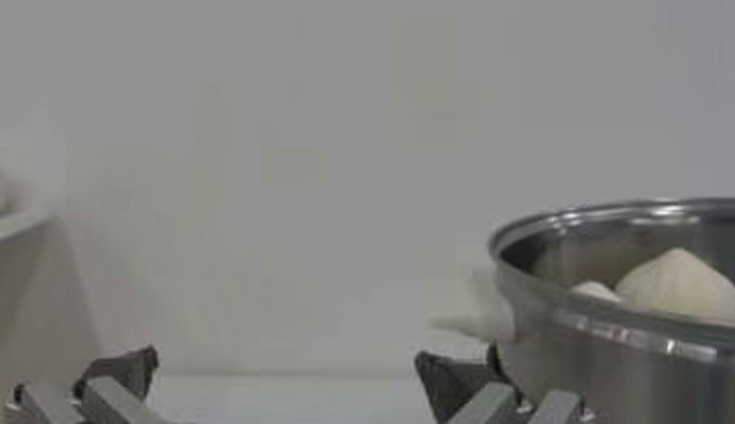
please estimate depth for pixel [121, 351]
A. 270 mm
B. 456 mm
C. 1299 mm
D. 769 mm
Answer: D. 769 mm
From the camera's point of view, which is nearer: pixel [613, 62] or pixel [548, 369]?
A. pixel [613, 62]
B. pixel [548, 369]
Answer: B. pixel [548, 369]
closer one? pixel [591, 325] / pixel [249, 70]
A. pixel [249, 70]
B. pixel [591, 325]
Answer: B. pixel [591, 325]
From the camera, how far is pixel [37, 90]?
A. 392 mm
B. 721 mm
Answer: B. 721 mm
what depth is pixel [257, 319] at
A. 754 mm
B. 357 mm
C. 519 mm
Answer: A. 754 mm
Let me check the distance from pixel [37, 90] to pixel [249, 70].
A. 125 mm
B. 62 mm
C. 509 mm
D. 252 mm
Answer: D. 252 mm
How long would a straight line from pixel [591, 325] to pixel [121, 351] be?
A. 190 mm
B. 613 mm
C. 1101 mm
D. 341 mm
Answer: B. 613 mm
